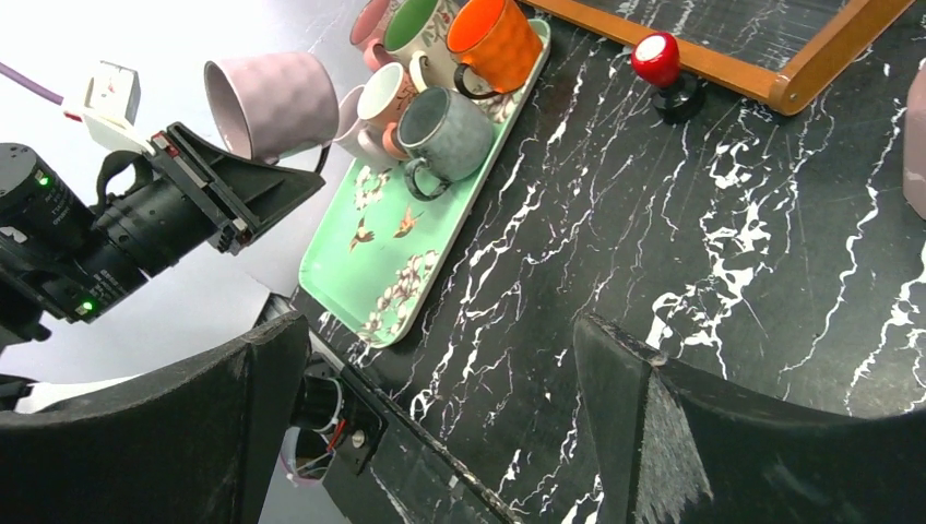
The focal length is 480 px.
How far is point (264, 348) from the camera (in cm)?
11.7
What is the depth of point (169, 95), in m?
0.65
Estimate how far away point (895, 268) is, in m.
0.28
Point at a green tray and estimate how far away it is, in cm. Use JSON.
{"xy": [377, 251], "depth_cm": 64.9}
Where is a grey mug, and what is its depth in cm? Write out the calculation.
Pixel: (444, 133)
Endpoints: (405, 174), (475, 105)
Apparent size = sqrt((475 - 405)**2 + (174 - 105)**2) = 98 px
Physical size ~ 10.9 cm
Depth = focal length * physical size / apparent size = 480 * 10.9 / 98 = 53.4 cm
